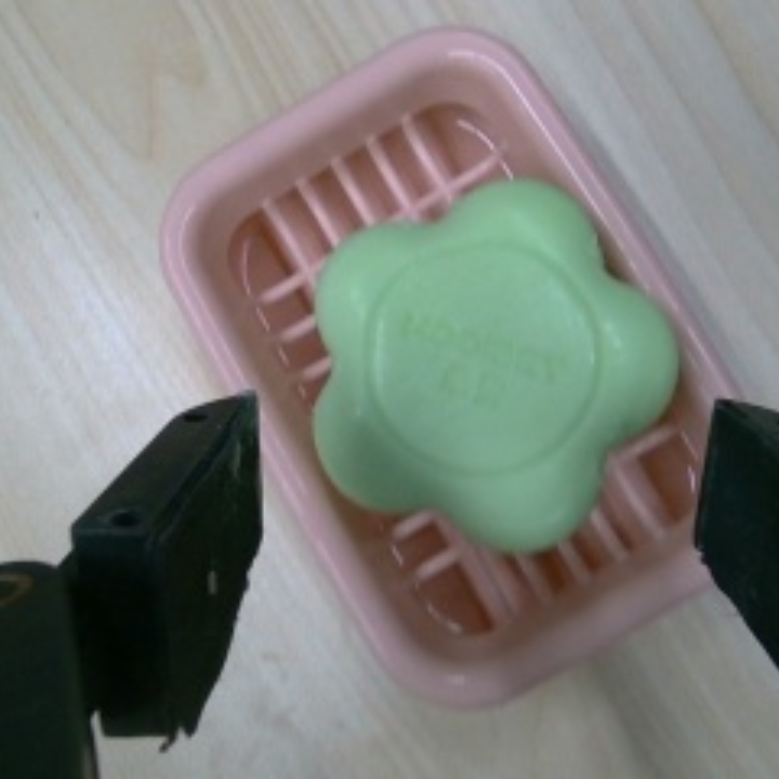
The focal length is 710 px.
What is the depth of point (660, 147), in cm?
16.5
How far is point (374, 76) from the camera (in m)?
0.14
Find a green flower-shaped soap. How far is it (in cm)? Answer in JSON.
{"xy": [488, 361], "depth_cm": 11.5}
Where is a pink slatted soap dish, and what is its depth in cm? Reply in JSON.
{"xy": [225, 180], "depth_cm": 14.2}
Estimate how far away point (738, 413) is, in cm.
9.0
